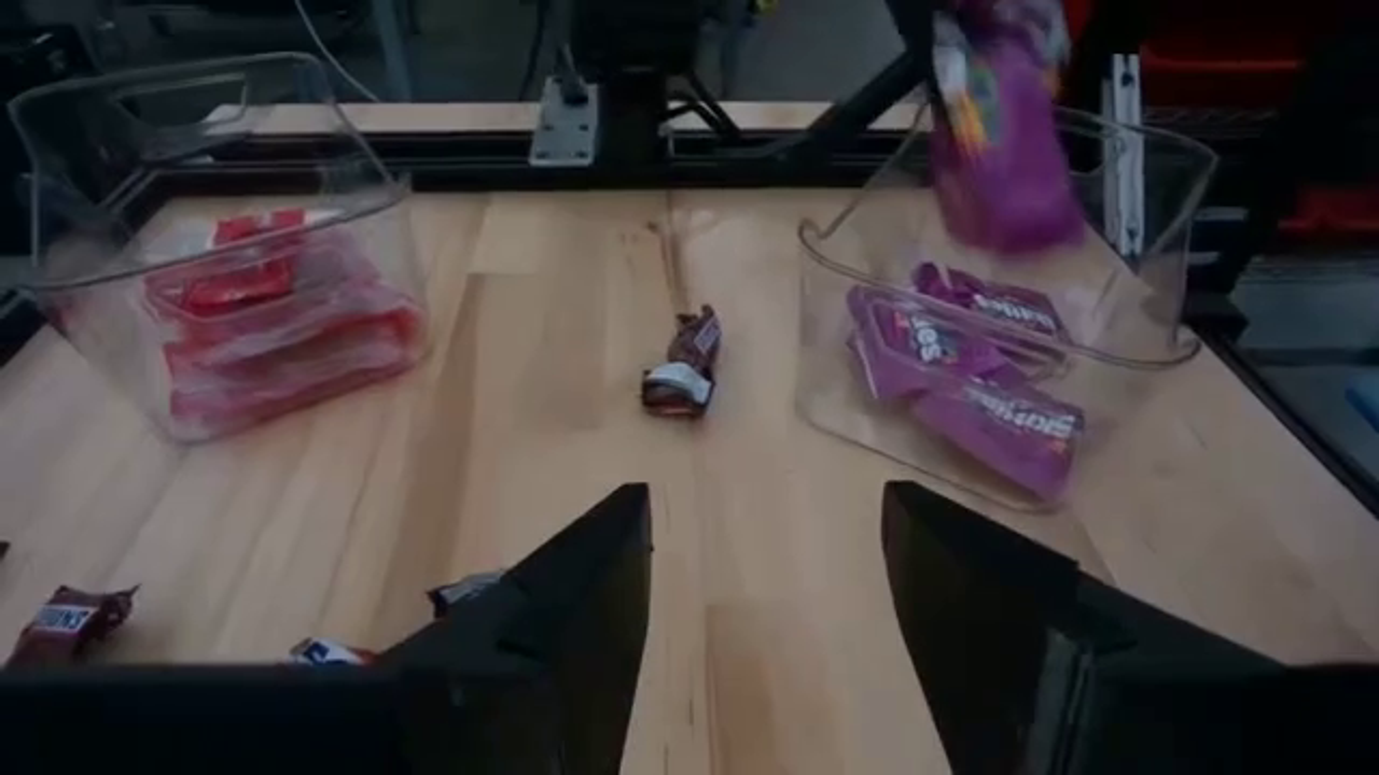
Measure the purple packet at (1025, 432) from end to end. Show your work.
Real span ~ 6.8 cm
Opposite edges: (954, 387), (1072, 462)
Span in pixels = sqrt((1072 - 954)**2 + (462 - 387)**2) = 140 px
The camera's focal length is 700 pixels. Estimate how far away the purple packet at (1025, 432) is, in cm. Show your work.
Depth = focal length * real span / span in pixels = 700 * 6.8 / 140 = 34.0 cm
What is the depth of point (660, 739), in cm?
25.7
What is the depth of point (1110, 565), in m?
0.317
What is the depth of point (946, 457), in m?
0.362
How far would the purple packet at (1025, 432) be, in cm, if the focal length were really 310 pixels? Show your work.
Depth = focal length * real span / span in pixels = 310 * 6.8 / 140 = 15.1 cm
